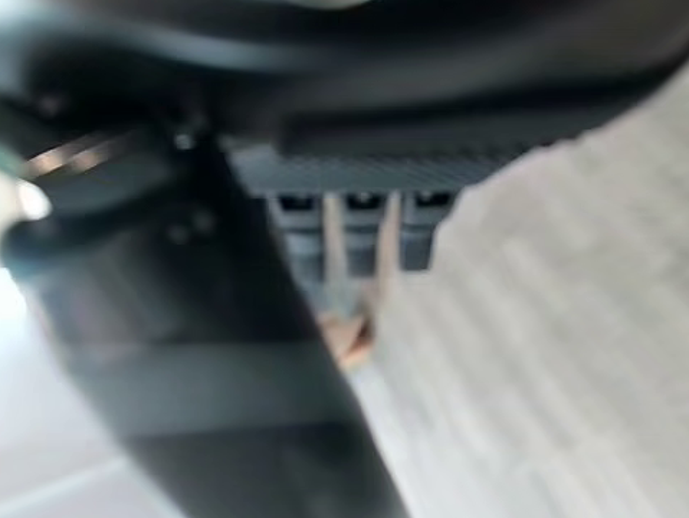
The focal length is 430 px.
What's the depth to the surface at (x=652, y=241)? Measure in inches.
28.8
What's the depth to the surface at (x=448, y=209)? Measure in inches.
5.4
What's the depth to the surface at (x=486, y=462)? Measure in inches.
46.8
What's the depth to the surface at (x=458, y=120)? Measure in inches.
2.5
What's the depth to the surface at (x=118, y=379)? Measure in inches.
2.7
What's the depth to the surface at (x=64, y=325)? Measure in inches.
2.6
